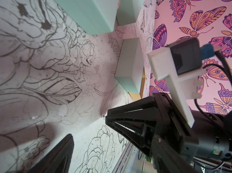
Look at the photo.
> Looking at this photo, what's the depth of the mint drawer-style jewelry box at (129, 64)? [millimetres] Leave out the unit.
199
> Looking at this photo, what's the depth of point (64, 134)? [millimetres] Leave out the unit.
107
> Looking at this photo, what's the depth of point (82, 51)? [millimetres] Leave out the unit.
118
> Looking at this photo, what's the depth of point (69, 49)? [millimetres] Leave out the unit.
103
> Looking at this photo, what's the depth of point (100, 82)? [millimetres] Leave out the unit.
159
